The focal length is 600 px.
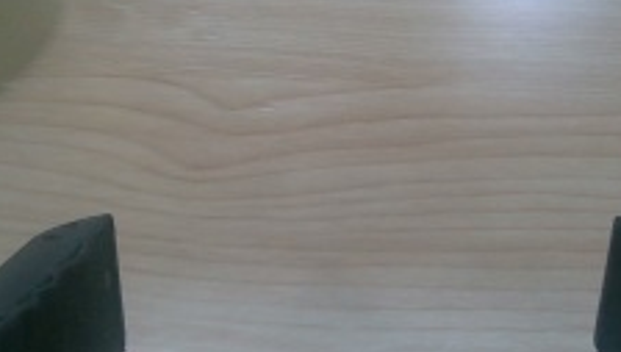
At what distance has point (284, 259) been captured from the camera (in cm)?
15.1

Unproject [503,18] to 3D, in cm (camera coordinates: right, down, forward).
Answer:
(6.4, -5.2, 20.5)

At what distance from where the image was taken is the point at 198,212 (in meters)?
0.163

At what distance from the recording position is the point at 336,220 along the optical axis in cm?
15.7

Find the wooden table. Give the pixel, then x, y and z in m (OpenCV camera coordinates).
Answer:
(442, 90), at (0.040, -0.026, 0.185)

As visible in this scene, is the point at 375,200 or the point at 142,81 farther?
the point at 142,81

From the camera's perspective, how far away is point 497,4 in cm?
21.0

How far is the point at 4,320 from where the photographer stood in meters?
0.066

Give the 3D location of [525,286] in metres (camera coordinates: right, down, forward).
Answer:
(0.050, 0.026, 0.140)

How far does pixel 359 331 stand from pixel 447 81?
88 millimetres

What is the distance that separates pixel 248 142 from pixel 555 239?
8.8 centimetres

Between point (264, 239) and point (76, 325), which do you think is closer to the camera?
point (76, 325)

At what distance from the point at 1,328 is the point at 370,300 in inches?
3.60

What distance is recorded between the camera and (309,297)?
143 millimetres

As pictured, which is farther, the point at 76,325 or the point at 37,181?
the point at 37,181

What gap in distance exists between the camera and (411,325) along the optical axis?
136 millimetres

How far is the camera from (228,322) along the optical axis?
0.141 meters

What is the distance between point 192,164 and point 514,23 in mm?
115
